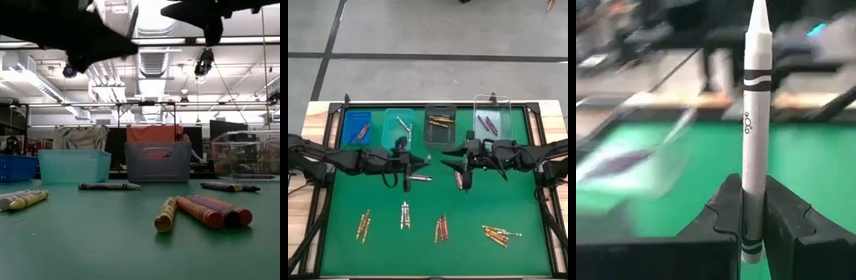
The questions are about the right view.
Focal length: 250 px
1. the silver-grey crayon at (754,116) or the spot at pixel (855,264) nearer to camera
spot at pixel (855,264)
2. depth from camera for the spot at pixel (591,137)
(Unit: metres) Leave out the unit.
0.565
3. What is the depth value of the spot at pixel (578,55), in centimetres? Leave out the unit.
400.2
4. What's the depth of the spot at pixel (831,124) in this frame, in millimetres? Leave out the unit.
550
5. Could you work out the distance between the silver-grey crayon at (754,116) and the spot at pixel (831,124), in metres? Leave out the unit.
0.532
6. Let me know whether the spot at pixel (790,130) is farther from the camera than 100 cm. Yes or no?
no
